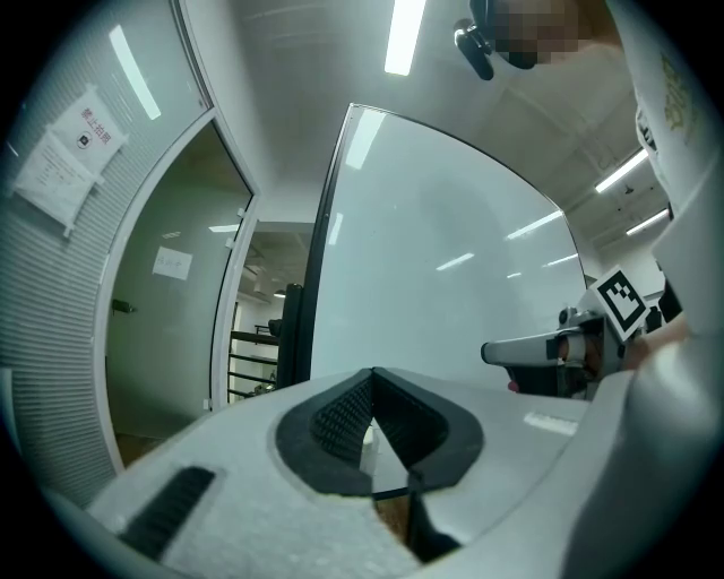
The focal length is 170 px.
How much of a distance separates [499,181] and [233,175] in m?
1.850

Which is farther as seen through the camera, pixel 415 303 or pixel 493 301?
pixel 493 301

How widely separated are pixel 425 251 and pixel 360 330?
16.9cm

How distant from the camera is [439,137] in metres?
0.395

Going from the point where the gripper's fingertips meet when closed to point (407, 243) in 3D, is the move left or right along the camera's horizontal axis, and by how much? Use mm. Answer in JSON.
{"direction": "right", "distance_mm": 62}

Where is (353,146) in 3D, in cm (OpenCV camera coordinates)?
(-2.5, -30.3, 30.2)

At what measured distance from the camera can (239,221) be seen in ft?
4.409

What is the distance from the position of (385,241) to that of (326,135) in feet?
6.593

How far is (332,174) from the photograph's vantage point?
270 mm

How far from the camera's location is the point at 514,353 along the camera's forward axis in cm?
12.3

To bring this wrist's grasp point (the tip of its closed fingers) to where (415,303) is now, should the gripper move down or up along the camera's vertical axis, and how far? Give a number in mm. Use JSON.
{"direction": "up", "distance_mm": 30}

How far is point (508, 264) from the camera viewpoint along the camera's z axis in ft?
1.048

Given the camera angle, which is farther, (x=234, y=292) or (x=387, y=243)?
(x=234, y=292)

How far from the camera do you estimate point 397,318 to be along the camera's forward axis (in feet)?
0.780

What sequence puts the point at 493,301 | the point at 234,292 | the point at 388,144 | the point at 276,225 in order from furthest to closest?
the point at 276,225
the point at 234,292
the point at 388,144
the point at 493,301

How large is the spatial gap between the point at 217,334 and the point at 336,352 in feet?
5.019

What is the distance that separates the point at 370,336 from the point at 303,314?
9.2 cm

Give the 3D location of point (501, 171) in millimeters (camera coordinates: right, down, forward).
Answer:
(491, -421, 443)

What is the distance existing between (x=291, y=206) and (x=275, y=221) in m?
0.231

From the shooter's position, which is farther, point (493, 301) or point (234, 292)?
point (234, 292)

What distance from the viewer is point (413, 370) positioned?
0.226 metres

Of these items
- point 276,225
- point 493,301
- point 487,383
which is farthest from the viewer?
point 276,225

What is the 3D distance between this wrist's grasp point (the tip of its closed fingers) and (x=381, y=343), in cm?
11.8

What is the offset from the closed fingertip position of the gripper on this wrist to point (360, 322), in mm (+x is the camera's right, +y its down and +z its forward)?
(-14, -7, 115)

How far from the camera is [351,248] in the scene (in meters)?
0.246

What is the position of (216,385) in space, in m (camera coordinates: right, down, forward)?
(-1.224, 0.802, 1.028)

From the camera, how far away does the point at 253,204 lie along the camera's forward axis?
1.430 m
